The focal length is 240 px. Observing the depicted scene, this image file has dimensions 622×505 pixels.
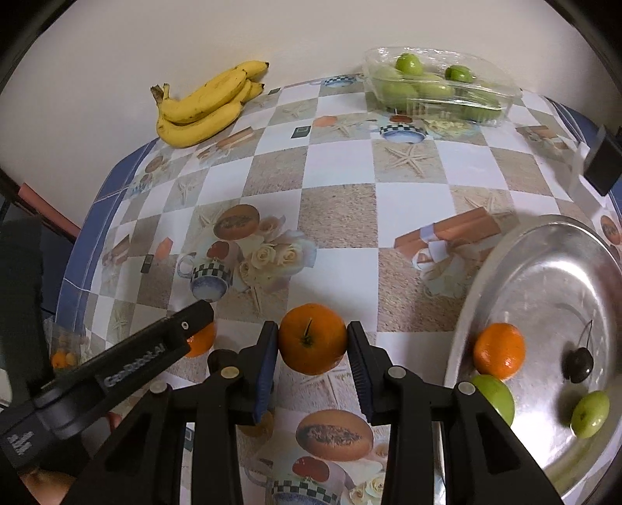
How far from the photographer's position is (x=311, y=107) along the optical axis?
270 millimetres

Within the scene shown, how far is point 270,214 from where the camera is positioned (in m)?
0.212

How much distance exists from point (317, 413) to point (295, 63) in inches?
18.02

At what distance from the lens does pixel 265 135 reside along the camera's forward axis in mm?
266

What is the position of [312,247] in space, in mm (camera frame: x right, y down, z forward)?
(2, -16, 188)

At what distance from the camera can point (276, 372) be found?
0.160 metres

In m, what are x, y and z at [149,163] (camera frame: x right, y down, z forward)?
(-0.318, -0.206, 0.362)

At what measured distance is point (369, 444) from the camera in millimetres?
122

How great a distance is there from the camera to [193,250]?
0.226 meters

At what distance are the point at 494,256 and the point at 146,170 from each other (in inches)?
20.61

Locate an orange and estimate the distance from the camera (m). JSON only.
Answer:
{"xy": [311, 338], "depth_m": 0.108}

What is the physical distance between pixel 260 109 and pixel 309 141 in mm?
152

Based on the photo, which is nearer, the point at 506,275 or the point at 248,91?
the point at 506,275

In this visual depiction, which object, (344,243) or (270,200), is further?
(270,200)

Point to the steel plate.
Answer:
(552, 272)

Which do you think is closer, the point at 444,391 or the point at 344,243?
the point at 444,391

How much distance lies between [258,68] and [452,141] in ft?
1.017

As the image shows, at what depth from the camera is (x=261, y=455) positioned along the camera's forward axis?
5.32 inches

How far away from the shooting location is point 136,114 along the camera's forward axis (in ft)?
1.148
